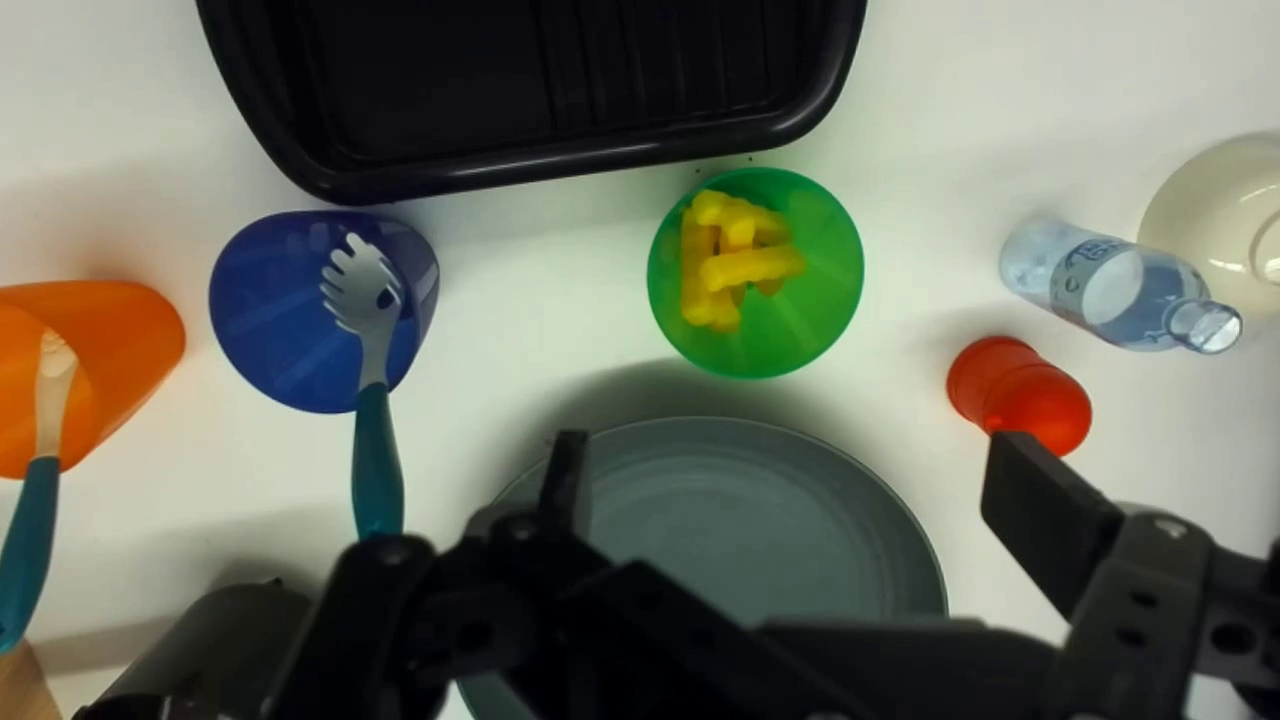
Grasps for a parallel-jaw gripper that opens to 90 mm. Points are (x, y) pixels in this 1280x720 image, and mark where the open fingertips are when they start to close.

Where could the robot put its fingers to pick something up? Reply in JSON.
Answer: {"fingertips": [[324, 424], [379, 214]]}

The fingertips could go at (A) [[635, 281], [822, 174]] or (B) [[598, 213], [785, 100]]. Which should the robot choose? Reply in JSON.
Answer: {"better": "A", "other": "slips"}

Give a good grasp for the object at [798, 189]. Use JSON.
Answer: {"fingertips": [[667, 351], [866, 248]]}

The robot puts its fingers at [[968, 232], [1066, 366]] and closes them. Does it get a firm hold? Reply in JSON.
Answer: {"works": false, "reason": "misses"}

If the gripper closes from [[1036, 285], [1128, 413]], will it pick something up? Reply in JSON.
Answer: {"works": false, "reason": "misses"}

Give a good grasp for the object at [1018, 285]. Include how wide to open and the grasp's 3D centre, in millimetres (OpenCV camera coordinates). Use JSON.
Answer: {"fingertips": [[1116, 231], [1199, 370]], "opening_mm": 64, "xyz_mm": [180, -21, 256]}

